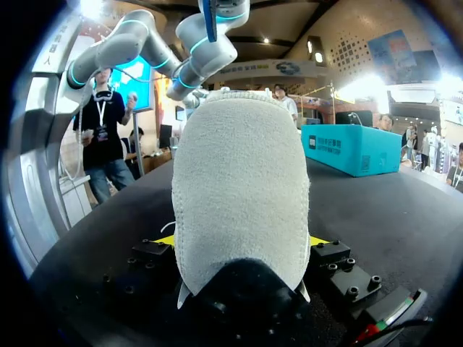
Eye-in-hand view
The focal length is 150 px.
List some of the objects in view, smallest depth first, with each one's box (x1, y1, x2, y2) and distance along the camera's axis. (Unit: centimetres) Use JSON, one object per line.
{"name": "turquoise cardboard box", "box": [301, 124, 402, 176], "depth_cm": 31.9}
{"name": "white banner", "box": [208, 59, 326, 83], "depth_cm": 534.7}

